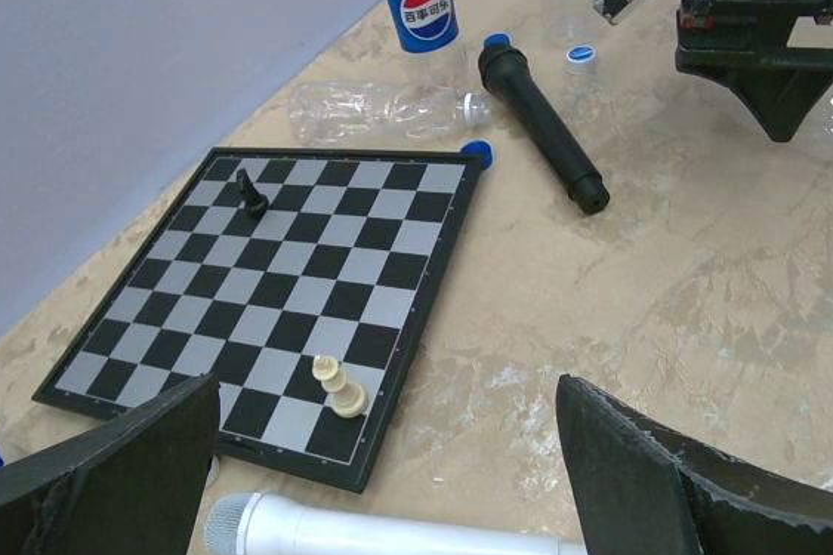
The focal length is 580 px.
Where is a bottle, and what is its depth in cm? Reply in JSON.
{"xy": [330, 111], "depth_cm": 59.4}
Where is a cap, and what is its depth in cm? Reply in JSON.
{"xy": [580, 58], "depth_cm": 58.5}
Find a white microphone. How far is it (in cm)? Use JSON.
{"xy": [255, 532], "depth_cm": 33.7}
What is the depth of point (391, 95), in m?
0.569
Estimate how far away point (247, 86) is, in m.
0.719
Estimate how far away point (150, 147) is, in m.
0.649
